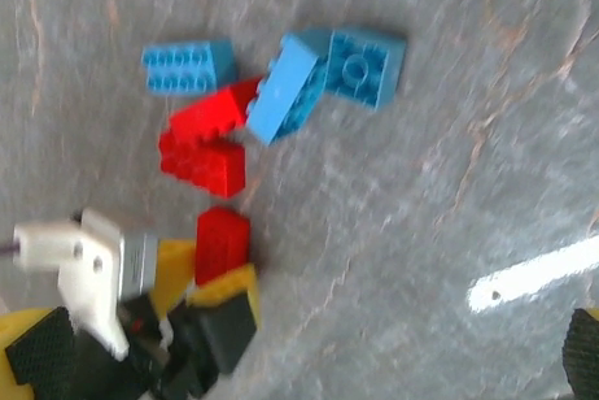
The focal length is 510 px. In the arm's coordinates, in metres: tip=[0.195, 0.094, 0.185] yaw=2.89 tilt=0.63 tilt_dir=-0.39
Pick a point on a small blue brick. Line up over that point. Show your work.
Small blue brick: pixel (364, 56)
Spot straight below the gripper: (546, 103)
Offset right in the image ≈ -0.082 m
Offset up in the image ≈ 0.014 m
Image right, in the arm's axes = (cos(yaw), sin(yaw)) = (cos(2.89), sin(2.89)) = (-0.969, 0.249)
Image up, in the arm's axes = (-sin(yaw), cos(yaw)) = (-0.249, -0.969)
Move = offset right × image right + offset up × image up = -0.082 × (-0.969, 0.249) + 0.014 × (-0.249, -0.969) = (0.076, -0.034) m
Goal = tip + move = (0.195, 0.094) + (0.076, -0.034) = (0.271, 0.060) m
Length of the move = √(0.076² + (-0.034)²) = 0.083 m
Already lined up (within 0.02 m)? 0.083 ≥ 0.02, so no
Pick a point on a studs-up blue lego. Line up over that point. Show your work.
Studs-up blue lego: pixel (183, 69)
Spot straight below the gripper: (546, 103)
Offset right in the image ≈ -0.210 m
Offset up in the image ≈ -0.009 m (measured parallel to the ground, though from here the point appears above the landing spot)
Image right, in the arm's axes = (cos(yaw), sin(yaw)) = (cos(2.89), sin(2.89)) = (-0.969, 0.249)
Image up, in the arm's axes = (-sin(yaw), cos(yaw)) = (-0.249, -0.969)
Move = offset right × image right + offset up × image up = -0.210 × (-0.969, 0.249) + (-0.009) × (-0.249, -0.969) = (0.206, -0.044) m
Goal = tip + move = (0.195, 0.094) + (0.206, -0.044) = (0.401, 0.050) m
Length of the move = √(0.206² + (-0.044)²) = 0.211 m
Already lined up (within 0.02 m)? 0.211 ≥ 0.02, so no
